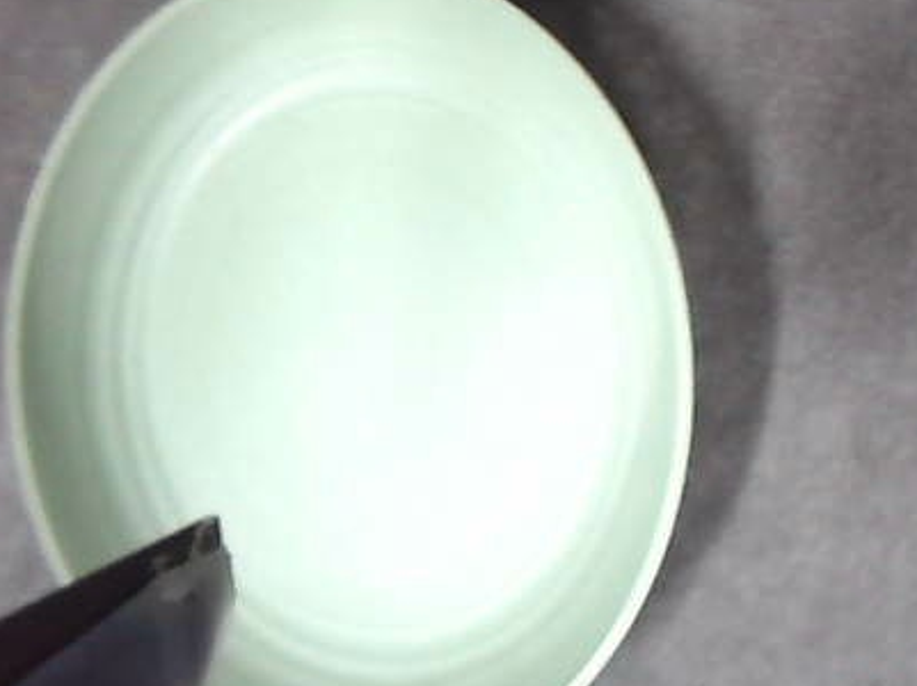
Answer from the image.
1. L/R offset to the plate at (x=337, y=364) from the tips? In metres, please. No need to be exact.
About 0.07 m left, I think.
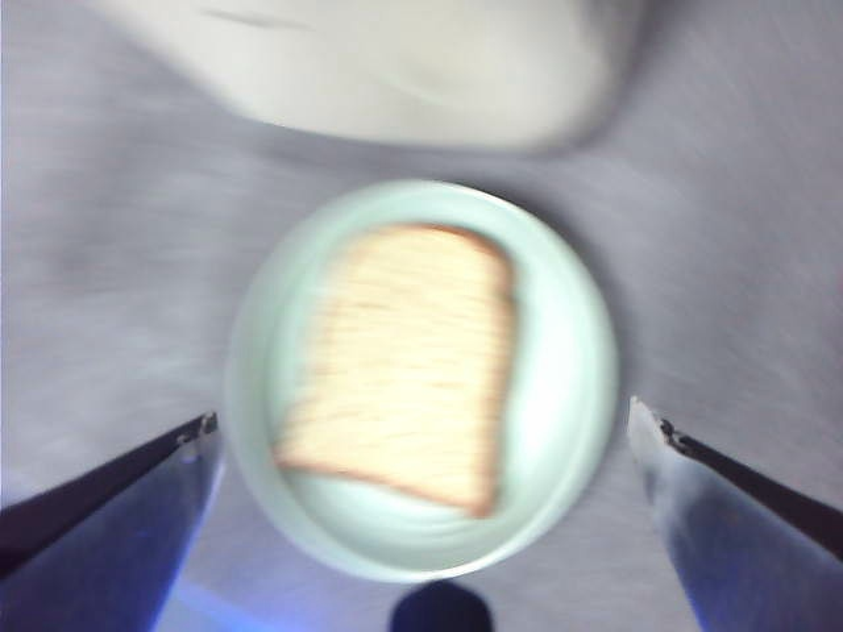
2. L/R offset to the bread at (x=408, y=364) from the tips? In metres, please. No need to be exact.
About 0.01 m left, I think.
